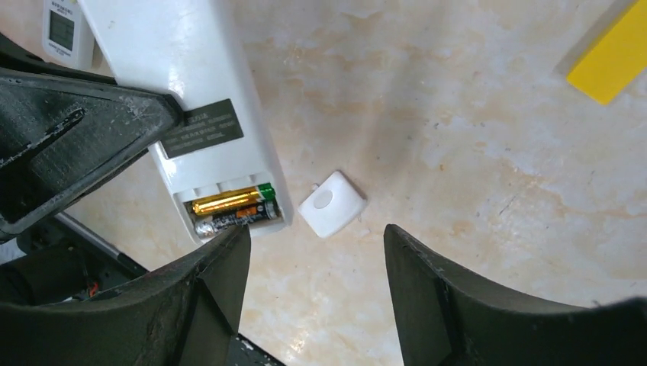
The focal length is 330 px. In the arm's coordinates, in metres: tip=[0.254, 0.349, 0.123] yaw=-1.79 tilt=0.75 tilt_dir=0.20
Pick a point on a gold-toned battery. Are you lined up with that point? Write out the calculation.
Gold-toned battery: at (236, 198)
Spot straight below the gripper: (367, 186)
Offset right in the image ≈ -0.037 m
Offset up in the image ≈ 0.012 m (measured parallel to the ground, though from here the point appears below the landing spot)
Image right, in the arm's axes = (cos(yaw), sin(yaw)) = (cos(-1.79), sin(-1.79)) = (-0.217, -0.976)
Image up, in the arm's axes = (-sin(yaw), cos(yaw)) = (0.976, -0.217)
Move = offset right × image right + offset up × image up = -0.037 × (-0.217, -0.976) + 0.012 × (0.976, -0.217) = (0.020, 0.034) m
New position = tip + move = (0.254, 0.349) + (0.020, 0.034) = (0.274, 0.383) m
Length of the move = √(0.020² + 0.034²) = 0.039 m
Lined up (within 0.02 m)? 0.039 ≥ 0.02, so no
